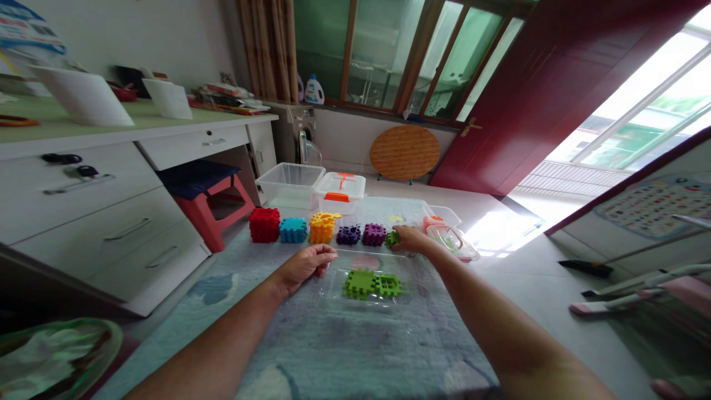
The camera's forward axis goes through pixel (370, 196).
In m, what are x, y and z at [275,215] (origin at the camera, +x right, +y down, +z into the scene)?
(-0.215, 0.056, 0.391)

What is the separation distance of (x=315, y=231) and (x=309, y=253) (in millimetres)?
88

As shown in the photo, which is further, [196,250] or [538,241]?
[538,241]

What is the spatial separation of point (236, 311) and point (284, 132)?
139.8cm

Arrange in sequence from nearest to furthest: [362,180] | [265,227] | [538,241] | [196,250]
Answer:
[265,227] → [362,180] → [196,250] → [538,241]

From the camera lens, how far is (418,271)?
1.360ft

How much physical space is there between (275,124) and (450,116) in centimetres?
191.3

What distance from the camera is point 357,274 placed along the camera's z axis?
0.353 meters

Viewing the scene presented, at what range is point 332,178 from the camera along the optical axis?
61.2cm

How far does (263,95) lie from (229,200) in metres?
1.326

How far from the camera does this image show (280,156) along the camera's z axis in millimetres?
1346

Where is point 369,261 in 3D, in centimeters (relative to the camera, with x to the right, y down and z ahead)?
(-0.3, 20.7, 41.8)

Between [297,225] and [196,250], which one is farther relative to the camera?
[196,250]

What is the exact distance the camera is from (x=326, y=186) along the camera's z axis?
549mm

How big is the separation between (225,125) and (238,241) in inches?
27.60

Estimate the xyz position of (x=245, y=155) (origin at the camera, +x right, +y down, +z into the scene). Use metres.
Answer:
(-0.727, -0.320, 1.003)

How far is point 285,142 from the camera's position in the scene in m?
1.311

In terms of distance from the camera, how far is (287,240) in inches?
16.51

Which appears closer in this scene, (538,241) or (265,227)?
(265,227)

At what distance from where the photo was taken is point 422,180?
230.9 centimetres

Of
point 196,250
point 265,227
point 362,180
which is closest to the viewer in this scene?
point 265,227

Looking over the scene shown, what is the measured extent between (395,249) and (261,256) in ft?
1.033

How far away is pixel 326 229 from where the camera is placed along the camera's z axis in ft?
1.335
